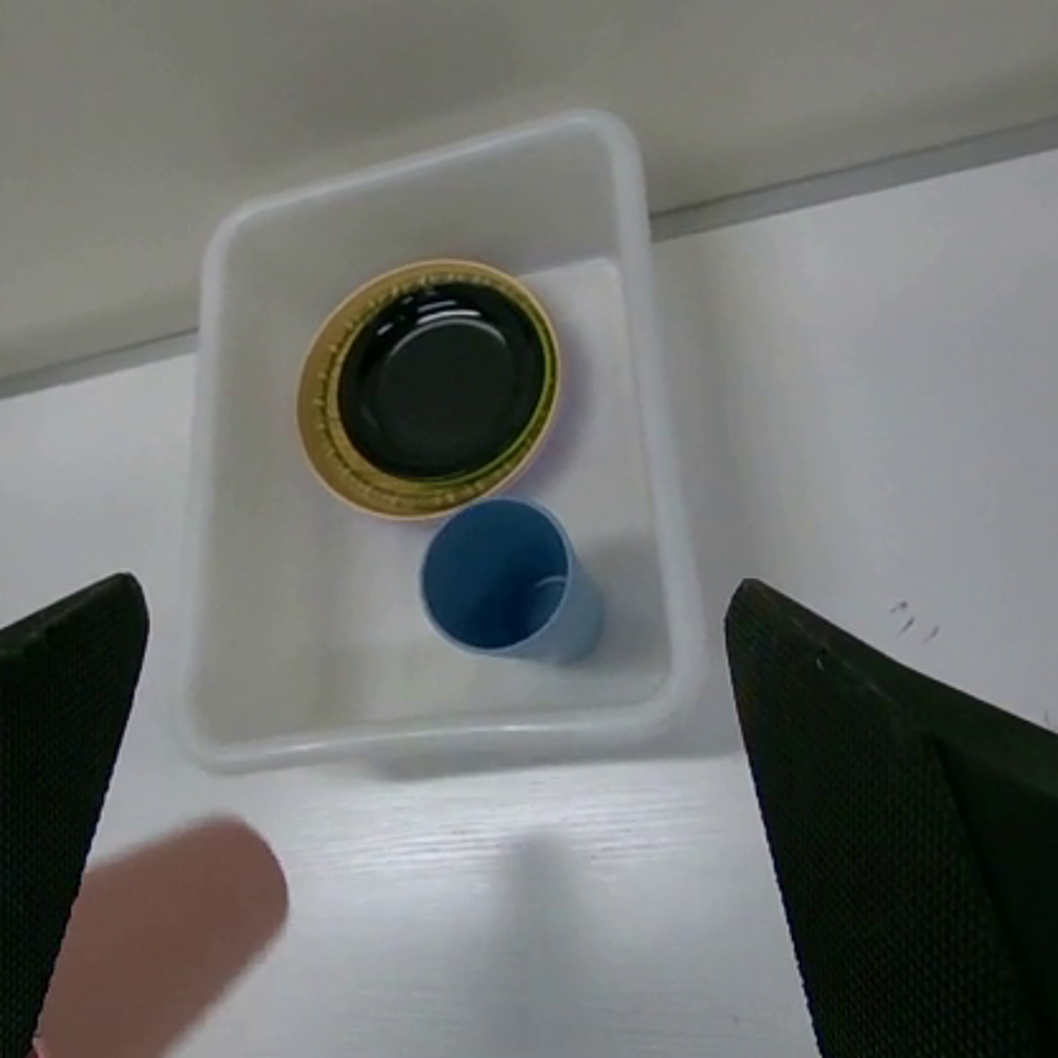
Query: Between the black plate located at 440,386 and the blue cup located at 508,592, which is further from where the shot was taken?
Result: black plate
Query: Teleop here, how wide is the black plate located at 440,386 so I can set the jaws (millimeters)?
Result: 151
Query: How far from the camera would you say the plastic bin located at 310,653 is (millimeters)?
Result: 694
